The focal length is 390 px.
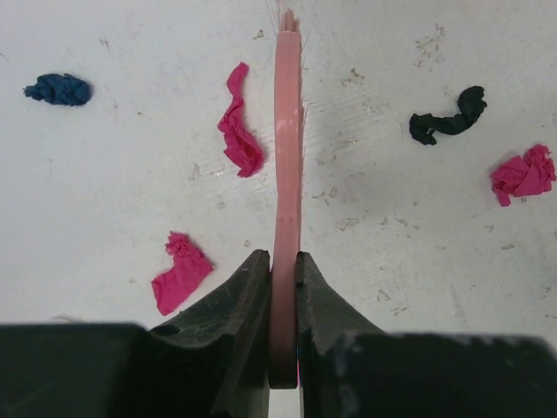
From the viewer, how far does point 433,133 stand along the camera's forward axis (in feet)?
1.108

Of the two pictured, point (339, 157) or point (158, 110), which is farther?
point (158, 110)

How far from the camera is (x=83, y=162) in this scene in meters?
0.410

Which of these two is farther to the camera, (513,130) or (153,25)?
(153,25)

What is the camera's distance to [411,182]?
347 mm

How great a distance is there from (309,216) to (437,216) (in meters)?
0.119

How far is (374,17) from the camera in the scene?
334 millimetres

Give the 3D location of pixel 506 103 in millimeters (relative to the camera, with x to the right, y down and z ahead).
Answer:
(197, -92, 322)

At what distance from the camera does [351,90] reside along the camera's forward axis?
0.346 metres

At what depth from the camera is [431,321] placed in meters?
0.362

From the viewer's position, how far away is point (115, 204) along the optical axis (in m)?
0.410

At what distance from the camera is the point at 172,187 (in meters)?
0.394

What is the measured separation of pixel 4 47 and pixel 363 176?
15.33 inches

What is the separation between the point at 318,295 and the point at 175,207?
1.061 ft

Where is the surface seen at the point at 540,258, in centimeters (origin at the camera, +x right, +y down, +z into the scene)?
(23.9, 4.5, 33.4)

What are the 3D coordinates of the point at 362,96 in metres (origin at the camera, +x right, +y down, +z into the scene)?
(0.076, -0.102, 0.345)

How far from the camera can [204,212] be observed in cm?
39.1

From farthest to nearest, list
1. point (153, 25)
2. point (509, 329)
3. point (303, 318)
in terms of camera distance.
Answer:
point (153, 25) → point (509, 329) → point (303, 318)

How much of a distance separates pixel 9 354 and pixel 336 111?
0.343 m

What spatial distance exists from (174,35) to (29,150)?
20.2cm

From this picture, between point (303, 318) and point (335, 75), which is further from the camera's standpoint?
point (335, 75)

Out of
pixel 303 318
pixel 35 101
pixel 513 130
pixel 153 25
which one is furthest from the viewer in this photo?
pixel 35 101

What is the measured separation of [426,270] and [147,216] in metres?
0.284
